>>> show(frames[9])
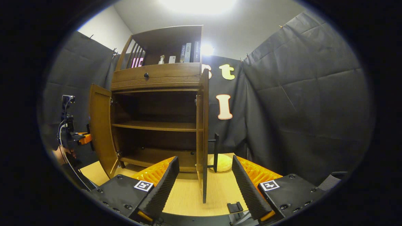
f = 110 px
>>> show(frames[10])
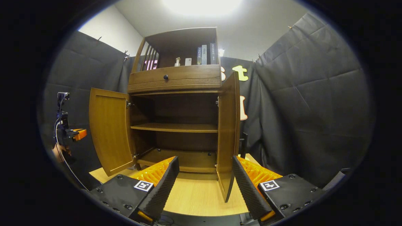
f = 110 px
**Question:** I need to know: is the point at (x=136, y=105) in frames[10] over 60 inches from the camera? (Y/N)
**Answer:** N

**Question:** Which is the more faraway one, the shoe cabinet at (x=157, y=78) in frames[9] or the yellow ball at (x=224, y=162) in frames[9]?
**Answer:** The yellow ball, I'd say.

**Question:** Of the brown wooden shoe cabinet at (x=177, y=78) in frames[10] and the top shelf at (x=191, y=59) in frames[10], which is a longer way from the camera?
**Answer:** the top shelf

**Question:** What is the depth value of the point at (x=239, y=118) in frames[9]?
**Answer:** 49.5 inches or so.

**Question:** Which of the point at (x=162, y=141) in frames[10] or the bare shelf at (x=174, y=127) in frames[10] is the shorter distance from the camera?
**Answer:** Closer: the bare shelf at (x=174, y=127) in frames[10]

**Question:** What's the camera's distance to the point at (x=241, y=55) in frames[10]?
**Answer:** Roughly 60.2 inches.

